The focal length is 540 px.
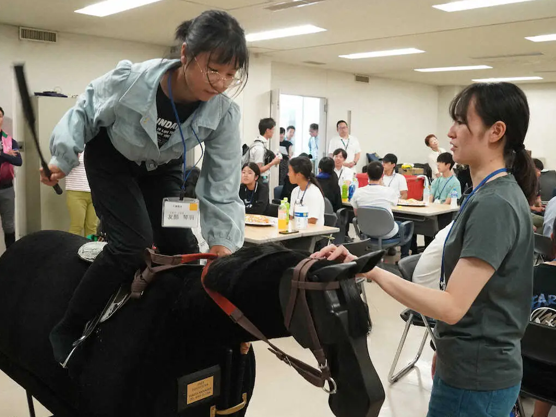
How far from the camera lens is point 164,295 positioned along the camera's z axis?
5.27 feet

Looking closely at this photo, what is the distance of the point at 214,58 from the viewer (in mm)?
1553

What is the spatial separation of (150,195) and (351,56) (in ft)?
30.2

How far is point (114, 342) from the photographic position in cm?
164

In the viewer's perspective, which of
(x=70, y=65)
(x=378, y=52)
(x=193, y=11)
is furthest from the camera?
(x=378, y=52)

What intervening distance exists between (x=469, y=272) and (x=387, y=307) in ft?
12.7

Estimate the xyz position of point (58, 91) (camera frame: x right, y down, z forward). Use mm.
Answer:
(-3226, -1717, 7845)

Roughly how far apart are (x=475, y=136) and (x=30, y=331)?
1719mm

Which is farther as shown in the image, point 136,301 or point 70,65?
point 70,65

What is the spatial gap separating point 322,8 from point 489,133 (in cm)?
539

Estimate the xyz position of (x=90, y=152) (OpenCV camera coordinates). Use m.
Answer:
(-0.65, -0.19, 1.84)

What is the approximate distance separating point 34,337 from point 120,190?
2.28 ft

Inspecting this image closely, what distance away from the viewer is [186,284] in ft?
5.09

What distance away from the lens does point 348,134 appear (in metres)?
12.9

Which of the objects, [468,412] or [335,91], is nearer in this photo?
[468,412]

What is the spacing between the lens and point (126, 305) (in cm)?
169

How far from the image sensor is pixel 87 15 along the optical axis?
6.93 m

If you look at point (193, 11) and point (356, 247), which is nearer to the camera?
point (356, 247)

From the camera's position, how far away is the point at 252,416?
10.2 feet

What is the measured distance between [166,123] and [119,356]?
29.8 inches

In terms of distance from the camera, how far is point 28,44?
25.1 feet

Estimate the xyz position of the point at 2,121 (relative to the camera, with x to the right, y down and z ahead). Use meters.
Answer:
(-3.23, -1.01, 6.24)

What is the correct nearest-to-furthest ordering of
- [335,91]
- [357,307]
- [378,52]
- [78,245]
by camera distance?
[357,307], [78,245], [378,52], [335,91]
